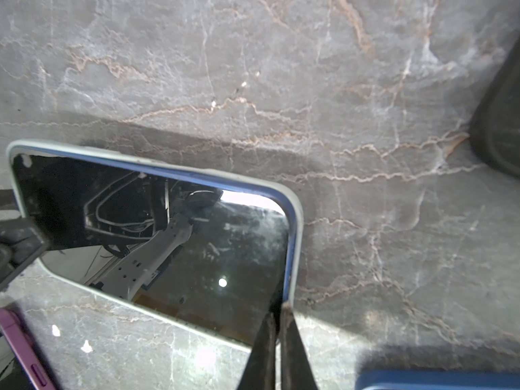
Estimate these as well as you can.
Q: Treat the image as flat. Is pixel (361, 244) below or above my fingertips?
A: Above
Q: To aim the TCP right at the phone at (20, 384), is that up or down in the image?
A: Down
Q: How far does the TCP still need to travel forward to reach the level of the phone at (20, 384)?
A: Approx. 3.5 cm
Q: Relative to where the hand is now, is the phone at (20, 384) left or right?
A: Left
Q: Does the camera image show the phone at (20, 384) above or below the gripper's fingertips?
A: Below
